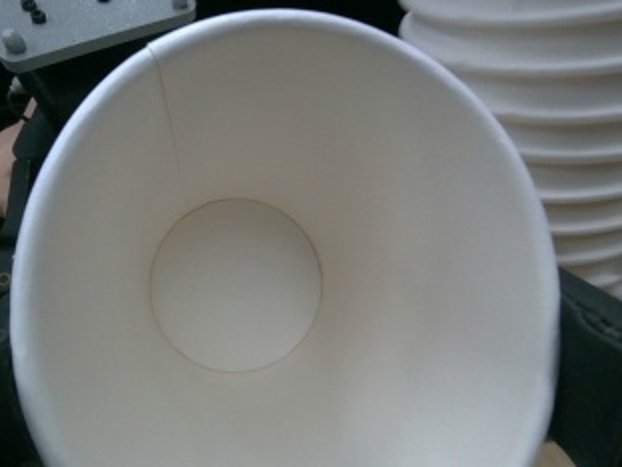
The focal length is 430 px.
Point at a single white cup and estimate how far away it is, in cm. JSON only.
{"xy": [260, 280], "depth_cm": 12.9}
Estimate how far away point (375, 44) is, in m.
0.07
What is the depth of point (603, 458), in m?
0.06
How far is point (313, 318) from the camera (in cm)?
13.3
